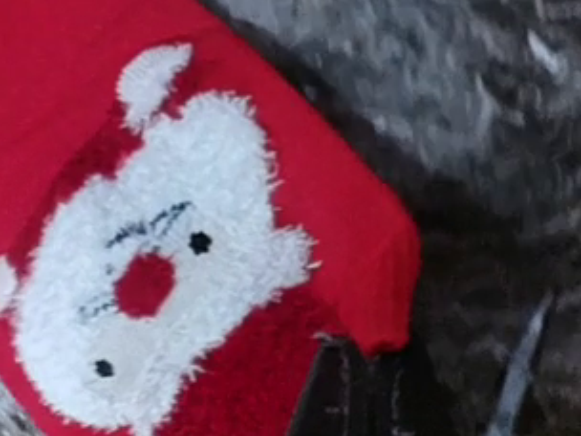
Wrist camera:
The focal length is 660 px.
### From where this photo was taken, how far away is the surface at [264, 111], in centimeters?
The camera is 9.5 centimeters from the surface at [264, 111].

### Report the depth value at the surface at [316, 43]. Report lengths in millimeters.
About 95 millimeters.

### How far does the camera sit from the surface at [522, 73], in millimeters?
85 millimeters or so.

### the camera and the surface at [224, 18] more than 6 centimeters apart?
Yes.

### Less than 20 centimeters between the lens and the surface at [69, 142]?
Yes.

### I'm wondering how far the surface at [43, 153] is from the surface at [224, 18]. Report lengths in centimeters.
It's about 3.9 centimeters.

